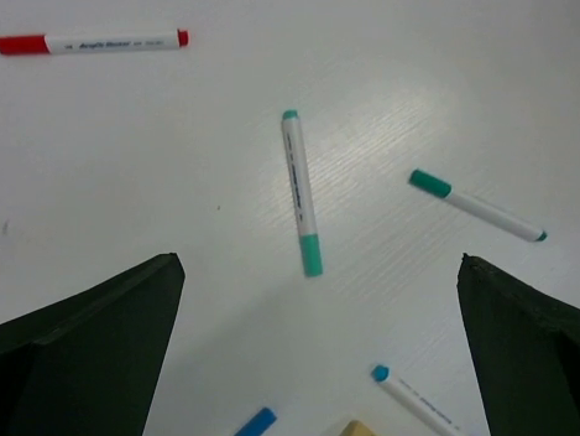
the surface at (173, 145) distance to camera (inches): 13.9
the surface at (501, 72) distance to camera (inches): 15.2
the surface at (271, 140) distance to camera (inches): 14.2
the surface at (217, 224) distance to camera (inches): 13.9
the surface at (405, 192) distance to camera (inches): 14.6
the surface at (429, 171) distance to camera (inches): 14.7
